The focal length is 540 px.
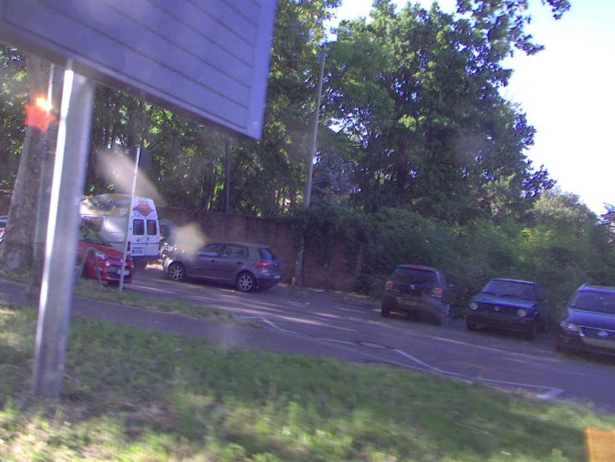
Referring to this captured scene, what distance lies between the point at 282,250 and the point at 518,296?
8.57 meters

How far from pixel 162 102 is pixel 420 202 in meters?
36.5

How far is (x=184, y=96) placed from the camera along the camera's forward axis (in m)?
4.60

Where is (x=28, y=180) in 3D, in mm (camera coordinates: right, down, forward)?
(-5661, -1005, 10540)

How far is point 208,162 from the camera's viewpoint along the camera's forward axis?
2868 cm

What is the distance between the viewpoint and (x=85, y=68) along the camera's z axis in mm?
3673

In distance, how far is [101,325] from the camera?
684 cm

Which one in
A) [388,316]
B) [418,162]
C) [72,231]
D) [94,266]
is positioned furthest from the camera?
[418,162]

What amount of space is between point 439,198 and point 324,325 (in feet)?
96.6

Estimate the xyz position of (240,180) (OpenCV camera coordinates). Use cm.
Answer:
(-407, -295, 3258)

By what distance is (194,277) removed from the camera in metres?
17.7

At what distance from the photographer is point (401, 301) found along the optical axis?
47.9 feet

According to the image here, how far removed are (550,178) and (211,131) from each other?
66.9 m

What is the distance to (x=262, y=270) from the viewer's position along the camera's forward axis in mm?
17103

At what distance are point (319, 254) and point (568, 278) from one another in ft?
26.9

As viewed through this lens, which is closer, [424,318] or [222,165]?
[424,318]

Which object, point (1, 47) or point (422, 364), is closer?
point (1, 47)

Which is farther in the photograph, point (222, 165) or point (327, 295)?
point (222, 165)

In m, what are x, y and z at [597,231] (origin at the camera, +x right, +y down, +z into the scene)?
(10.53, 0.03, 21.14)

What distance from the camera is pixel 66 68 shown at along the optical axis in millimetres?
3775

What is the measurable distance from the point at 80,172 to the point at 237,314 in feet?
25.5

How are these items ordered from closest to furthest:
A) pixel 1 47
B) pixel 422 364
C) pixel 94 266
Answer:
pixel 1 47, pixel 422 364, pixel 94 266

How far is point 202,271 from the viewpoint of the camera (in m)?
17.6
